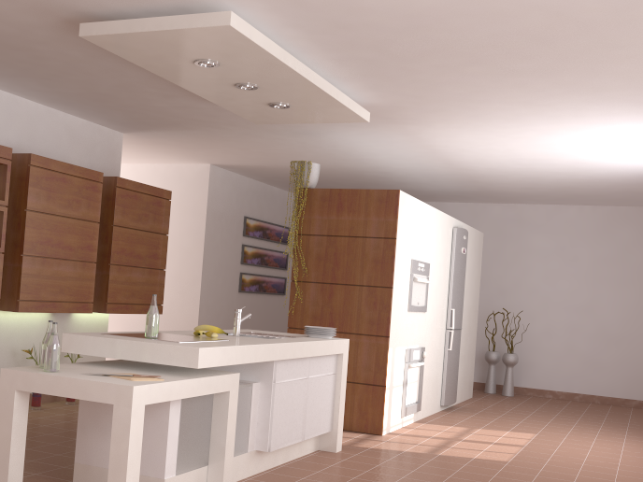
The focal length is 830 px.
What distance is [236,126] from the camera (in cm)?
718

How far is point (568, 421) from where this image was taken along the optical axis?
8.51 metres

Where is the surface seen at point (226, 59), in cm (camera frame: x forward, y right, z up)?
(461, -53, 101)

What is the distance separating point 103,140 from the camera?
7571mm

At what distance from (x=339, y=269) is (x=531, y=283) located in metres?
4.81

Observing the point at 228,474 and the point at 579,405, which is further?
the point at 579,405

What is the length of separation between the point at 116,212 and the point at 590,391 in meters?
6.56

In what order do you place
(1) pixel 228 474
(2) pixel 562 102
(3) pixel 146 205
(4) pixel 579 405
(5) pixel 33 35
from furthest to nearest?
(4) pixel 579 405
(3) pixel 146 205
(2) pixel 562 102
(5) pixel 33 35
(1) pixel 228 474

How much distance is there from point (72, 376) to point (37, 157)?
3.05 m

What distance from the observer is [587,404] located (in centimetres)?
1038

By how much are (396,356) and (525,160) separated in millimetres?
2335

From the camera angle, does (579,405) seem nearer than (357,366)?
No

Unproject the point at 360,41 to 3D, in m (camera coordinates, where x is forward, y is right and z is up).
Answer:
(4.61, 0.21, 1.09)

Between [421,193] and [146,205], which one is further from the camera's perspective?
[421,193]

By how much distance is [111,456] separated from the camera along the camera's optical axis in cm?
350

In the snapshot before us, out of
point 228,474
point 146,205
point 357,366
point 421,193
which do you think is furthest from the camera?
point 421,193

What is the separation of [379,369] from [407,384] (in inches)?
23.4

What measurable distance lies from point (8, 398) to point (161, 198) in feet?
14.0

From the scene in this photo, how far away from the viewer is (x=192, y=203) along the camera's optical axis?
9.48 m

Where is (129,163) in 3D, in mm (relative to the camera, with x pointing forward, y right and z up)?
(9781, -2281, 926)

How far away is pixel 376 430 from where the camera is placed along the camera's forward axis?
6.68m

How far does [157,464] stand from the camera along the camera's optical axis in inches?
156

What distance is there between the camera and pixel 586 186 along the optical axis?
30.3ft
